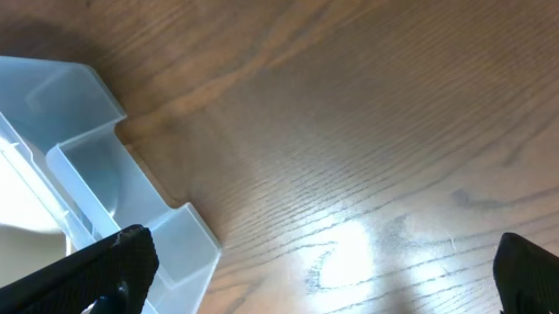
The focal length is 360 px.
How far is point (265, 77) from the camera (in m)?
0.322
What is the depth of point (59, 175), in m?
0.242
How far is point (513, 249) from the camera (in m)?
0.084
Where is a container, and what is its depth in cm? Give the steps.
Pixel: (48, 113)
Edges: (2, 57), (199, 302)
Span in pixels = √((199 - 2)² + (302 - 57)²) = 314 px
Real span ≈ 24.3 cm
Depth = focal length × real span / span in pixels = 360 × 24.3 / 314 = 27.9 cm
